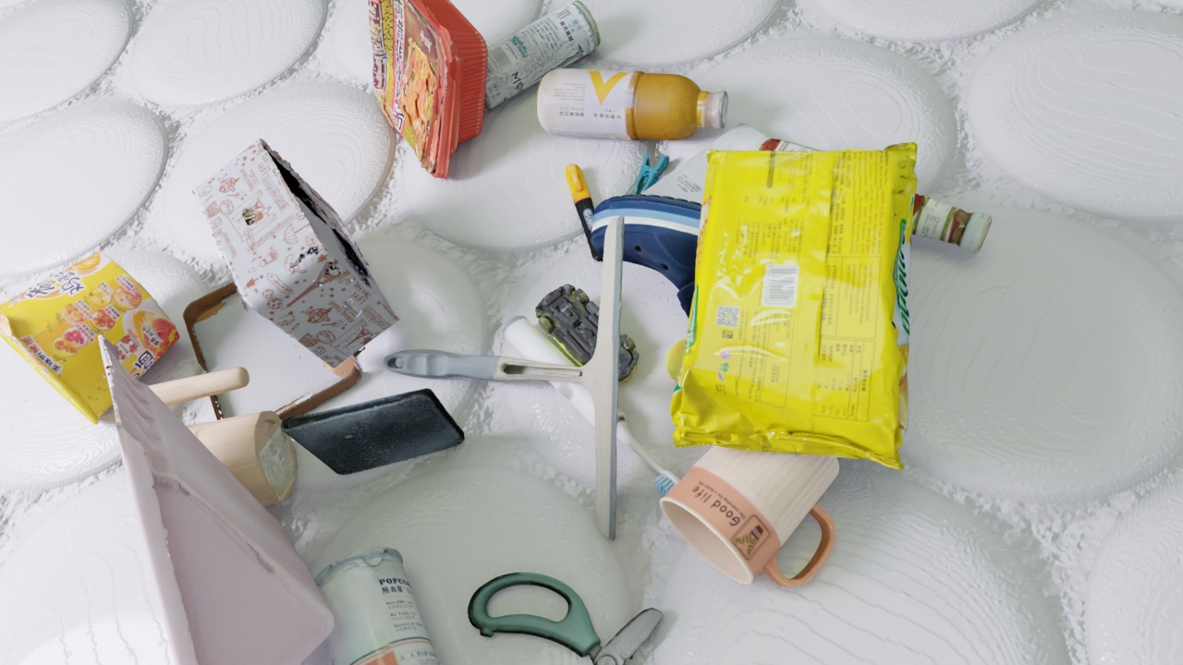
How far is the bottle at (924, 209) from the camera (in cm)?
74.5
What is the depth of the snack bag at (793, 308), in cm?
59.5
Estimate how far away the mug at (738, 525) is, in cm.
61.2
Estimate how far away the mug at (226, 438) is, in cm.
70.0
